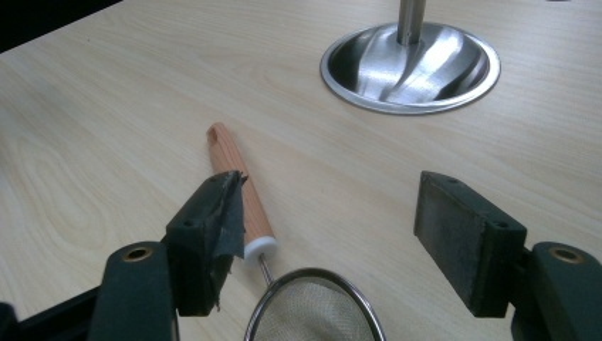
### I'd like the distance from the camera to point (480,158). Measure in inches.
7.5 inches

### quick q: the handle at (256,213) under 4 inches from the cam?
No

### Estimate how far from the lens point (189,168) is. Measure in inches.
8.7 inches

### Please tell me the depth of point (554,64) as seen from the camera. Measure in inches.
9.5 inches

### depth of point (41,291)
Measure in inches.
6.7 inches

### What's the z-distance of point (236,60) from the camera, in inches?
12.3 inches

